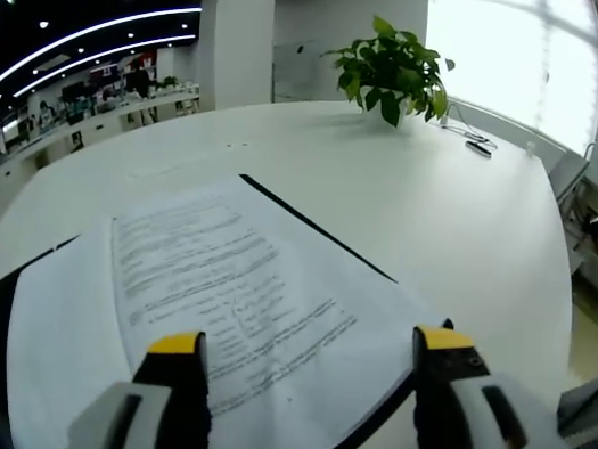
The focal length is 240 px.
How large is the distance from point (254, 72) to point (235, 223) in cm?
287.4

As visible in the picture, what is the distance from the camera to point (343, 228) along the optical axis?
9.54 inches

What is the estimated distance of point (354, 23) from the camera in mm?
2008

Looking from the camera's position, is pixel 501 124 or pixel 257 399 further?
pixel 501 124

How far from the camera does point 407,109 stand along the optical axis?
2.133 feet

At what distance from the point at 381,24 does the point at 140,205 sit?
0.84 meters

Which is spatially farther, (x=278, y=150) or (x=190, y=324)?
(x=278, y=150)

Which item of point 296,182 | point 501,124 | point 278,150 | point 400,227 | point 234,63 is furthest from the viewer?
point 234,63

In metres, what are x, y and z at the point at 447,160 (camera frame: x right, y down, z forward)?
(0.346, -0.151, 0.471)

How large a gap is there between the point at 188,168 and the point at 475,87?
233.5 cm

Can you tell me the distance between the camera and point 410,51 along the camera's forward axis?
52.4 cm

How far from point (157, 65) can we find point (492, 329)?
743.9cm

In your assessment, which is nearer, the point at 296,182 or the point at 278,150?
the point at 296,182

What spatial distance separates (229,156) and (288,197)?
18.4 centimetres

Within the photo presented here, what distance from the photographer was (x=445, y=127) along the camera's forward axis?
0.91 metres

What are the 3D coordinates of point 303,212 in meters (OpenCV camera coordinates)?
(0.005, -0.013, 0.263)

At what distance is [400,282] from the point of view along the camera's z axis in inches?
7.22

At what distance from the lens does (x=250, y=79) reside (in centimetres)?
242.6

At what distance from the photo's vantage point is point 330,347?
12.6cm

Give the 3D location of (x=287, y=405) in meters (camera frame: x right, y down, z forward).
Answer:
(-0.007, 0.093, 0.097)

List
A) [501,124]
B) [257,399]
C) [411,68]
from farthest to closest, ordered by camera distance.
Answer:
1. [501,124]
2. [411,68]
3. [257,399]

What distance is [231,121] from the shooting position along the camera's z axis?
0.67 m

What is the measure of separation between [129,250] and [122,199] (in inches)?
5.89
